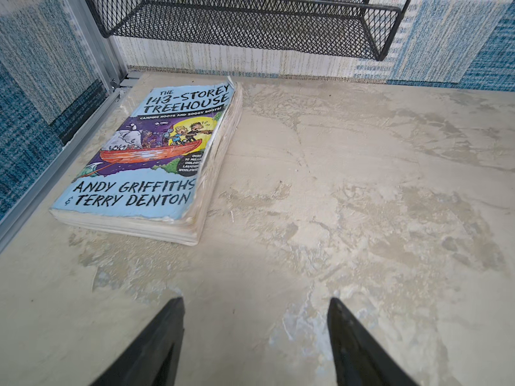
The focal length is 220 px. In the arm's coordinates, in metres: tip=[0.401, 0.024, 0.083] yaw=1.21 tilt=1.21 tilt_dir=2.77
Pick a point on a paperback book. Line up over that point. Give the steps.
Paperback book: at (144, 160)
Where the gripper would land: (252, 339)
Error right in the image ≈ -0.104 m
Error up in the image ≈ 0.129 m
Image right, in the arm's axes = (cos(yaw), sin(yaw)) = (cos(1.21), sin(1.21)) = (0.353, 0.936)
Image up, in the arm's axes = (-sin(yaw), cos(yaw)) = (-0.936, 0.353)
Move = error right × image right + error up × image up = -0.104 × (0.353, 0.936) + 0.129 × (-0.936, 0.353) = (-0.157, -0.052) m
New position = tip + move = (0.401, 0.024) + (-0.157, -0.052) = (0.244, -0.028) m
Distance to move = √((-0.157)² + (-0.052)²) = 0.165 m
Already lined up (within 0.02 m)? 0.165 ≥ 0.02, so no
